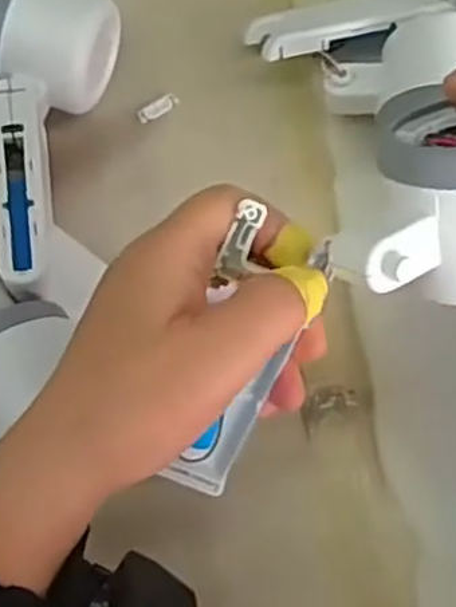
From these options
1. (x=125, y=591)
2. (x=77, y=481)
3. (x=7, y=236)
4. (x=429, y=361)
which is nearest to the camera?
(x=77, y=481)

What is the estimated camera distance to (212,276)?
0.920 ft

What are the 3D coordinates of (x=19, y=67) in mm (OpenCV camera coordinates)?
(-101, -113, 398)

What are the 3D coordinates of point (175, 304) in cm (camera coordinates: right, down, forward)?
(-1.6, 0.1, 25.2)

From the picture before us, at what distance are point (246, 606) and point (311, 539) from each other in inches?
1.69

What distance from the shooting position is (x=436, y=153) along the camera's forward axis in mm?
266

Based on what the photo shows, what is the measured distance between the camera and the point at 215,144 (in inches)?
17.41

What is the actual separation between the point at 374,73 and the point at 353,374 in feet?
0.49

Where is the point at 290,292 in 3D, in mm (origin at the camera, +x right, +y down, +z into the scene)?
(19, -3, 255)

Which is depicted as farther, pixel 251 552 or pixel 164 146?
pixel 164 146

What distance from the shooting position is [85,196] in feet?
1.37

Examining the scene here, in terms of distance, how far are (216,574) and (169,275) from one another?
0.569ft

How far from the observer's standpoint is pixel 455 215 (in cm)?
26.3

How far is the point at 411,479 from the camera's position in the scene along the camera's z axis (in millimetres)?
399

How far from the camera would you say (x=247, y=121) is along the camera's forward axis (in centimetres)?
44.6

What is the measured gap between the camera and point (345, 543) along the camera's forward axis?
1.249 feet

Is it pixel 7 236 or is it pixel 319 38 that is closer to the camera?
pixel 7 236

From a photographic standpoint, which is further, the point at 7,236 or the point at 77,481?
the point at 7,236

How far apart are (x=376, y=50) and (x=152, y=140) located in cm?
12.0

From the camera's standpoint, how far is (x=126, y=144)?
43.4 centimetres

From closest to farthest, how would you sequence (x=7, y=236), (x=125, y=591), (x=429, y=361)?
(x=125, y=591)
(x=7, y=236)
(x=429, y=361)

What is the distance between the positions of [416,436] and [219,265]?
173mm

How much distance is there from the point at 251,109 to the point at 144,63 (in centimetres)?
6.2
